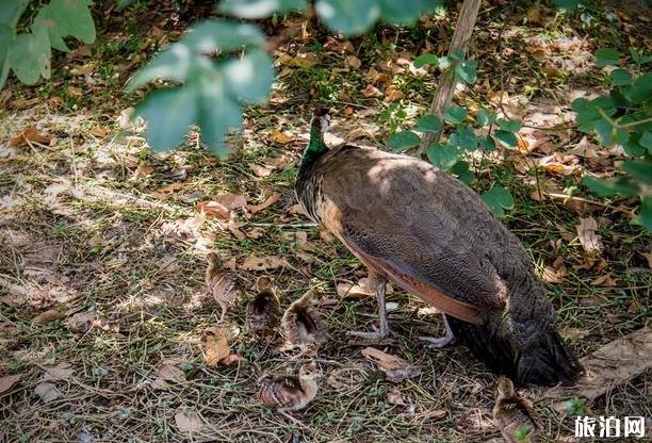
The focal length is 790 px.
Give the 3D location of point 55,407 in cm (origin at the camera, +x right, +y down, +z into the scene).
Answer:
(-114, 79, 332)

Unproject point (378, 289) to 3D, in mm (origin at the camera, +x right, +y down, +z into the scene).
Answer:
(246, 316, 3674)

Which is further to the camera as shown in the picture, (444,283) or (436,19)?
(436,19)

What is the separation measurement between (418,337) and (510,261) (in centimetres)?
65

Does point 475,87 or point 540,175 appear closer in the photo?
point 540,175

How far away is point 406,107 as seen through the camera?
527 cm

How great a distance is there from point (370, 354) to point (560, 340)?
0.84 m

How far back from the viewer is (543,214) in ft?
14.5

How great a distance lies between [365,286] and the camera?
13.1ft

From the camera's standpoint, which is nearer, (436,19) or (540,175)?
(540,175)

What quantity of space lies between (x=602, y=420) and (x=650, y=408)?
252mm

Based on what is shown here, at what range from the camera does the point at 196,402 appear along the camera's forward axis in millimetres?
3371

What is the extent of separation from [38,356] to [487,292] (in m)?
2.02

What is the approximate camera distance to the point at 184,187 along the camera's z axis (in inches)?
184

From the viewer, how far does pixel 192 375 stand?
3.51 meters

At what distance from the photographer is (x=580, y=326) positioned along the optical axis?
12.3 feet

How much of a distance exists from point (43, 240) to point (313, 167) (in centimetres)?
155

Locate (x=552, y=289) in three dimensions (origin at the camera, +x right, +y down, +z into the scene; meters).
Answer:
(1.14, 0.34, 3.95)

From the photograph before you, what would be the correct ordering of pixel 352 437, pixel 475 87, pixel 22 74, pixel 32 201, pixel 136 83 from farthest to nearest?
pixel 475 87 > pixel 32 201 > pixel 352 437 > pixel 22 74 > pixel 136 83

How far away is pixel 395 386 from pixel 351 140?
2002 millimetres

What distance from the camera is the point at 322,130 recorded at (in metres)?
4.06

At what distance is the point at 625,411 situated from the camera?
327 centimetres

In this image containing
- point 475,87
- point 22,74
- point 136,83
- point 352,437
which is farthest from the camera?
point 475,87
